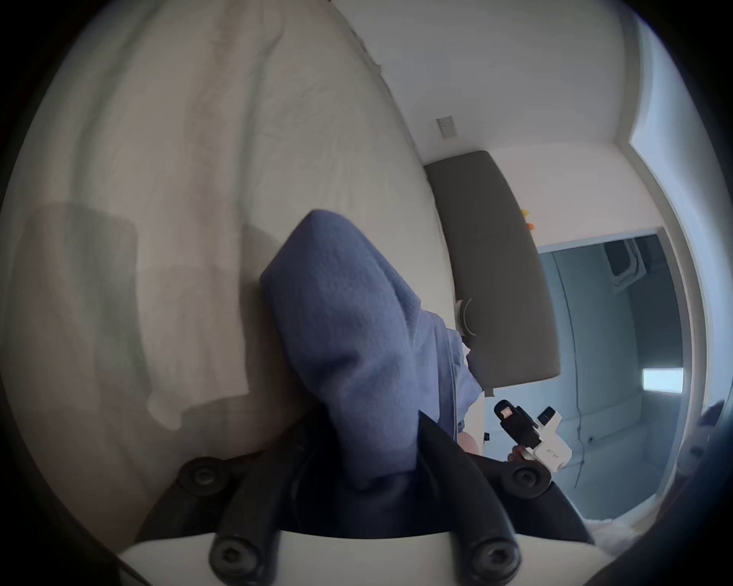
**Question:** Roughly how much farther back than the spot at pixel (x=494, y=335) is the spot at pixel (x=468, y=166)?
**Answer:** 11.2 in

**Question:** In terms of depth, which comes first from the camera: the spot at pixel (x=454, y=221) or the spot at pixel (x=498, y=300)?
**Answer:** the spot at pixel (x=498, y=300)

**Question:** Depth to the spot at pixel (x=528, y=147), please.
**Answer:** 39.8 in

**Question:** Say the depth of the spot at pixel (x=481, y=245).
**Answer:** 40.1 in

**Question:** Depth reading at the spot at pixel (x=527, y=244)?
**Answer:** 35.0 in

